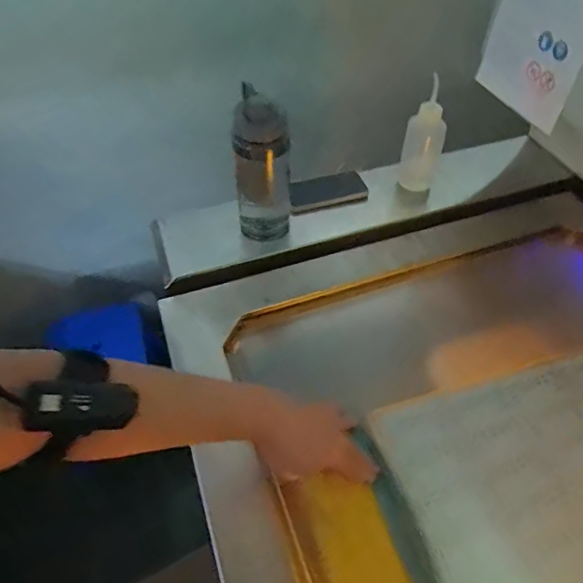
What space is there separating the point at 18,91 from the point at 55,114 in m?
0.112

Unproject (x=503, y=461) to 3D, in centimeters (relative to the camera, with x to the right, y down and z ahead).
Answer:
(28.3, 22.4, 61.9)

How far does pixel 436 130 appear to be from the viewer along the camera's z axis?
0.803 metres

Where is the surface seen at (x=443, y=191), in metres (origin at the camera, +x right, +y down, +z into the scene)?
(0.354, -0.233, 1.044)

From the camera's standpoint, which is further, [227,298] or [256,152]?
[227,298]

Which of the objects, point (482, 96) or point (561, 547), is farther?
point (482, 96)

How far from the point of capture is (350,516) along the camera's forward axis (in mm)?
518

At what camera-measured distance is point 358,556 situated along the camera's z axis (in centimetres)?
50.3

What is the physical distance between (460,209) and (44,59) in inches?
32.86

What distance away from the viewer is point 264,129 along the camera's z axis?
664mm

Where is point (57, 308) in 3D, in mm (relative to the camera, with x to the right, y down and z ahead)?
(-679, 42, 1441)

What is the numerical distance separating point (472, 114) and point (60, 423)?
903 mm

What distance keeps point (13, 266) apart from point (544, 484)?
4.352 feet

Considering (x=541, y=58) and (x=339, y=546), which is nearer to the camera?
(x=339, y=546)

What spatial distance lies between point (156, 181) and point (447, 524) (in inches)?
39.91

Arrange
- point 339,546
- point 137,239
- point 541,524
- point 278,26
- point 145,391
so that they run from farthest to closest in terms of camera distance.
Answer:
point 137,239, point 278,26, point 541,524, point 339,546, point 145,391

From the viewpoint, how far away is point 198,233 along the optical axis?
786mm

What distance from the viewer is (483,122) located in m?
0.930

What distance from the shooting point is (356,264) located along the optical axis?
32.79 inches

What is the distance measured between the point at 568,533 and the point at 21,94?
1.143m

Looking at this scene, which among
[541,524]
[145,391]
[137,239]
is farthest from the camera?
[137,239]

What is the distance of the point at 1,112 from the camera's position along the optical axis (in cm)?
94.8

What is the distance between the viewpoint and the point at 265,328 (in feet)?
2.539
